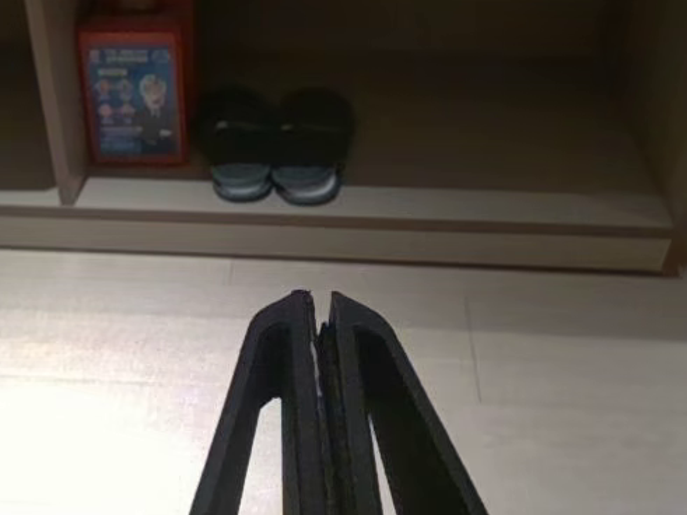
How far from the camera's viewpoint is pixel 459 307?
46.76 inches

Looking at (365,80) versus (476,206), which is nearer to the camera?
(476,206)

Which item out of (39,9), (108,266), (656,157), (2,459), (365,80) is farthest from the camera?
(365,80)

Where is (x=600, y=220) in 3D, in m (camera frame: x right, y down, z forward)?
(0.327, -0.045, 1.226)

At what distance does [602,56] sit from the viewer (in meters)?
1.568

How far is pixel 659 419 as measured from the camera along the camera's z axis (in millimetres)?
1049

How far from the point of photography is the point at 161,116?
1229 mm

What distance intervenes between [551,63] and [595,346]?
60.1 cm

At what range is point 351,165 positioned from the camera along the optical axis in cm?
130.8

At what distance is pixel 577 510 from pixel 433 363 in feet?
0.809

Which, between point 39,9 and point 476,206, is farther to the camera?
point 476,206

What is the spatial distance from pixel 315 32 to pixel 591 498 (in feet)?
3.085

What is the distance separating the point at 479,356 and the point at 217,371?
12.45 inches

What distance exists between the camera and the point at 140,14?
1219mm

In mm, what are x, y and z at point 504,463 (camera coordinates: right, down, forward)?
(171, 222, 983)

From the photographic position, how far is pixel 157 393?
1.029 meters

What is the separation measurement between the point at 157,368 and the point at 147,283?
0.165 meters

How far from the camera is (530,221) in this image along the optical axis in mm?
1220

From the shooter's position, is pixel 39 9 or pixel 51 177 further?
pixel 51 177

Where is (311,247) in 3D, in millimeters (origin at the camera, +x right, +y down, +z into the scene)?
(-45, -13, 1227)

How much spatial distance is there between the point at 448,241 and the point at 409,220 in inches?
2.35

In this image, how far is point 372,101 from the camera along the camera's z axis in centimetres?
145.5

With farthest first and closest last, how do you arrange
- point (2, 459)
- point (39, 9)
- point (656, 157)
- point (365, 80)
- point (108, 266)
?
point (365, 80)
point (656, 157)
point (108, 266)
point (39, 9)
point (2, 459)
